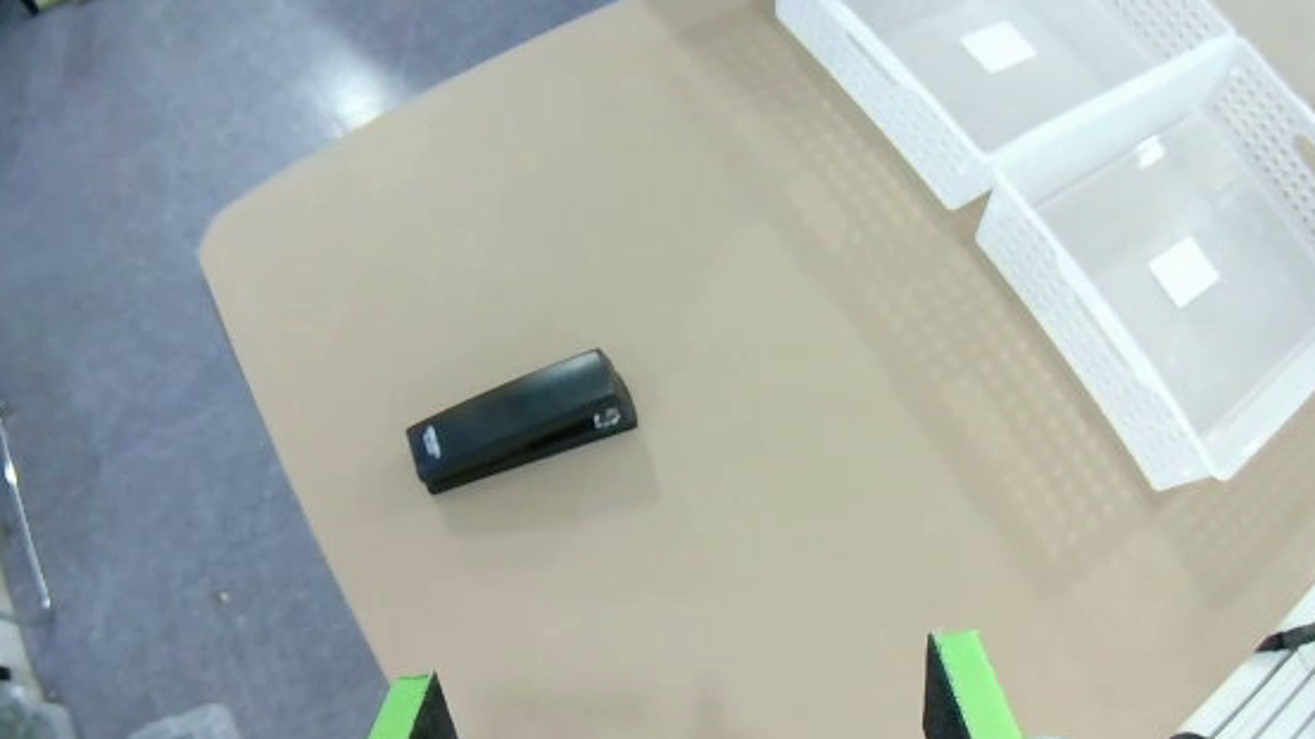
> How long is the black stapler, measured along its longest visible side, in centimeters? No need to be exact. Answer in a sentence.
At full length, the black stapler measures close to 11 centimetres.
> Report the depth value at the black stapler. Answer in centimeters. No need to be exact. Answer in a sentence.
The estimated depth of the black stapler from the camera is 43 centimetres.
